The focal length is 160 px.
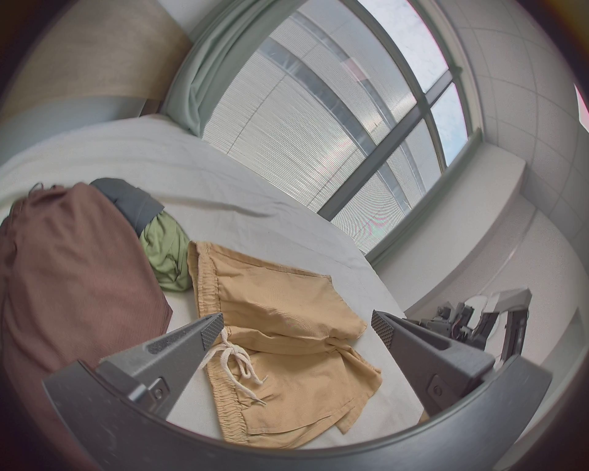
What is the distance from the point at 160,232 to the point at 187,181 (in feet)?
0.916

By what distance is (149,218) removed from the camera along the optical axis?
8.00 inches

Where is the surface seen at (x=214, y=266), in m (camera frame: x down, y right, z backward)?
(0.047, -0.123, -0.230)

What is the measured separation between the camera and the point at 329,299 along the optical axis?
0.471 metres

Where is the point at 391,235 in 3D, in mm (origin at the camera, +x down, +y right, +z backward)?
(-7, 1240, -1815)

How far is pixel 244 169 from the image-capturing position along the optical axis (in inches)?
36.17

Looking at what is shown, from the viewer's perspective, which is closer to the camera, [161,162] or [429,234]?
[161,162]

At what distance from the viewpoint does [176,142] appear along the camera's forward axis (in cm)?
54.1

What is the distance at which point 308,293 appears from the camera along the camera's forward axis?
42.0 centimetres

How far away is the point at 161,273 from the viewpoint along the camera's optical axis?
191 millimetres

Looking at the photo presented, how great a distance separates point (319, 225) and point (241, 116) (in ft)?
3.032

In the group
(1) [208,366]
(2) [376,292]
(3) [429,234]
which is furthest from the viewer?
(3) [429,234]

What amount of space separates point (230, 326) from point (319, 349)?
0.590 ft

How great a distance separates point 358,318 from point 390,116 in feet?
5.504

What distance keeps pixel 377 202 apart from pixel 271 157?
118.2 cm

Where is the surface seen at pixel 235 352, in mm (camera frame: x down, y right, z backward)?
(150, -75, -169)

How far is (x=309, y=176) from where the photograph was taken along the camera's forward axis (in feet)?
4.311

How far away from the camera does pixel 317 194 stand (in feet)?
4.748

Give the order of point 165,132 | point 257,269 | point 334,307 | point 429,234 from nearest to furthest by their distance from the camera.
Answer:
point 257,269 < point 334,307 < point 165,132 < point 429,234

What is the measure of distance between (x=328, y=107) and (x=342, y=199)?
2.645 feet

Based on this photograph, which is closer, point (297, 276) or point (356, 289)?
point (297, 276)

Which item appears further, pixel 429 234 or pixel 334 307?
pixel 429 234

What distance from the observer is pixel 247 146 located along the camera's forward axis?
1.013 meters
